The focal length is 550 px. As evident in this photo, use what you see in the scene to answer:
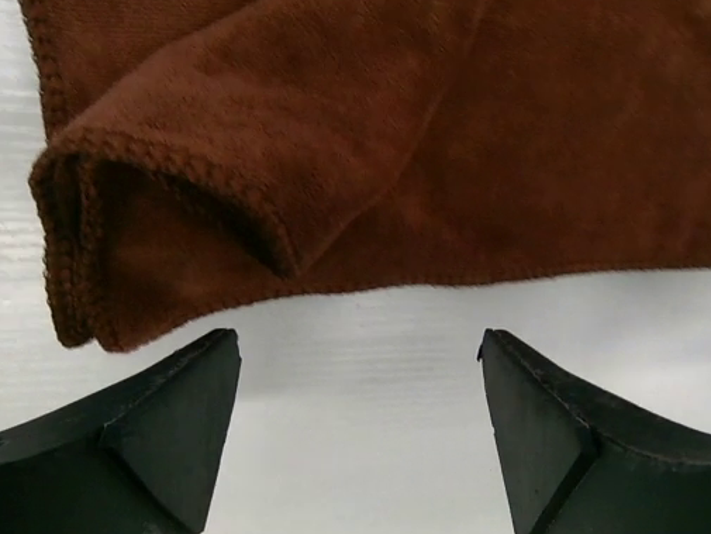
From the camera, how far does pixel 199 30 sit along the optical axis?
0.513 ft

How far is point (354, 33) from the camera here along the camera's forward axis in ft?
0.52

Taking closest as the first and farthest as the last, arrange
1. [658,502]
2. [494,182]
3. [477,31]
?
[658,502], [477,31], [494,182]

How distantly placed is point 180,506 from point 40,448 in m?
0.04

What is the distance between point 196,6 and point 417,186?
0.283 feet

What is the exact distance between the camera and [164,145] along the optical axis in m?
0.12

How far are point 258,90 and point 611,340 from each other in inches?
7.82

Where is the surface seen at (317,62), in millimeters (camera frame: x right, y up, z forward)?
(-11, 57, 156)

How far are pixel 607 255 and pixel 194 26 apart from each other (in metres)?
0.18

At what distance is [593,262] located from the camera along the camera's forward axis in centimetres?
22.3

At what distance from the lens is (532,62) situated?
0.18m

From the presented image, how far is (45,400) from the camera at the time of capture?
0.19m

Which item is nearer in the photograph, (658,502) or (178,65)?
(658,502)

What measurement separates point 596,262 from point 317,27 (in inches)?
5.73

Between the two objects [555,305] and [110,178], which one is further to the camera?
[555,305]

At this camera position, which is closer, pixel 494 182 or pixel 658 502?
pixel 658 502

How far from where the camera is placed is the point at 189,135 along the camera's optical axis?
128 millimetres

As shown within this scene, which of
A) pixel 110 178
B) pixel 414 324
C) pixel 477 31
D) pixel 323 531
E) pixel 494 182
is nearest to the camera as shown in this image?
pixel 110 178

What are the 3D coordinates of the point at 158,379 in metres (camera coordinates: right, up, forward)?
(-0.038, -0.022, 0.106)

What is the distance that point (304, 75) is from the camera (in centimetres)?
15.6

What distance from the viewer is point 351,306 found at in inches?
8.33

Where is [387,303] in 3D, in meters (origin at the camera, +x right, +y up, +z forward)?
(0.013, -0.014, 0.215)
